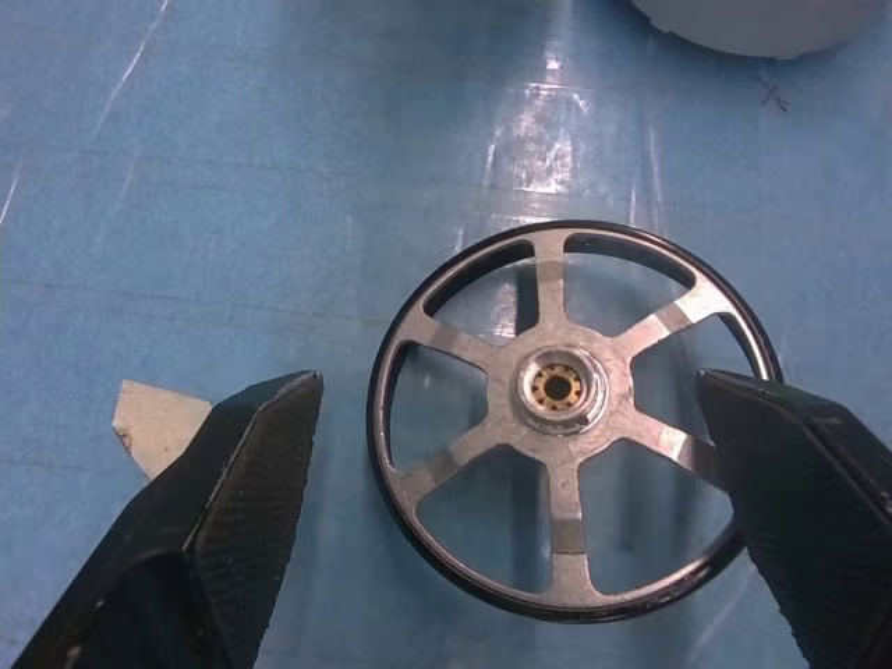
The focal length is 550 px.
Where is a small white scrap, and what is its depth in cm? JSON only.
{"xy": [158, 420], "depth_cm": 14.2}
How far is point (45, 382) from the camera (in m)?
0.144
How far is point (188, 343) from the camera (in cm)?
14.6
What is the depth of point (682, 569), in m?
0.105
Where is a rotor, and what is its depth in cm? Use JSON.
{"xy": [570, 420], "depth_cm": 10.8}
